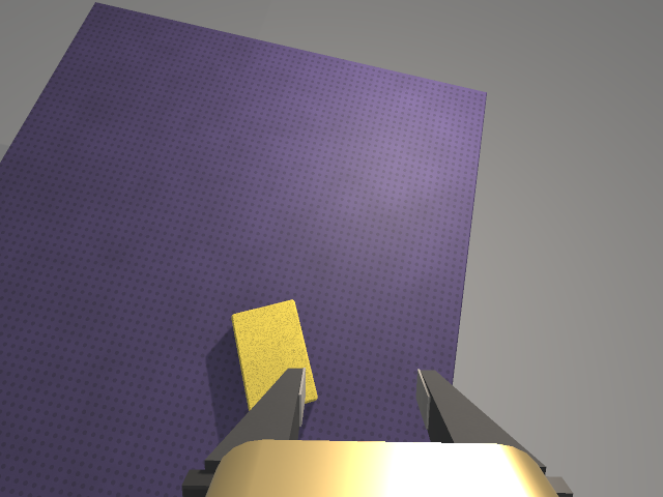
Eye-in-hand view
Compute the depth of the sponge at [270, 348] in camera coordinates. Reply in plain English.
Answer: About 411 millimetres from the camera.
Compute the depth of the surface at [542, 309] in camera coordinates. Reply in plain English.
Answer: About 1397 millimetres from the camera.
Compute the depth of the surface at [318, 125] in camera coordinates. Reply in plain English.
Answer: About 546 millimetres from the camera.
Compute the depth of the surface at [333, 46] in camera coordinates. Reply in plain English.
Answer: About 1727 millimetres from the camera.
Compute the depth of the surface at [489, 20] in camera coordinates. Reply in plain English.
Answer: About 1837 millimetres from the camera.
Compute the depth of the surface at [447, 196] in camera coordinates. Reply in plain English.
Answer: About 523 millimetres from the camera.
